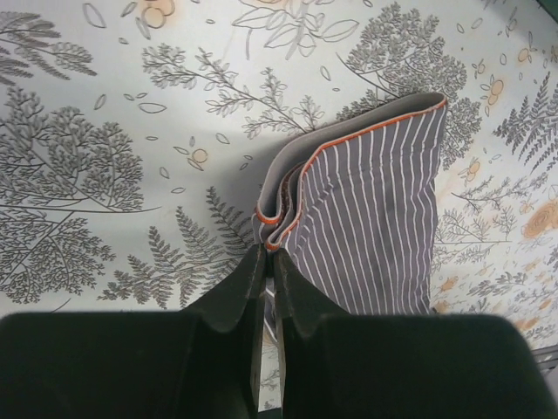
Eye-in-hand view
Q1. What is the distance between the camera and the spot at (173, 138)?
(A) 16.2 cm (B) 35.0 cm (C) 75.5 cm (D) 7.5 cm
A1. A

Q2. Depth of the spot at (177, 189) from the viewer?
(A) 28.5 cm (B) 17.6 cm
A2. B

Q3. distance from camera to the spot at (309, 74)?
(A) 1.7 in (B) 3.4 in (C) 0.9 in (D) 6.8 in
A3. D

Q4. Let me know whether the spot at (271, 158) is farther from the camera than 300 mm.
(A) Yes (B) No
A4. B

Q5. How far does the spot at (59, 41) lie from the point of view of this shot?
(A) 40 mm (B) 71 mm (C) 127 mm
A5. C

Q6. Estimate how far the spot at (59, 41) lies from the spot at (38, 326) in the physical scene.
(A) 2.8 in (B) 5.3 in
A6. B

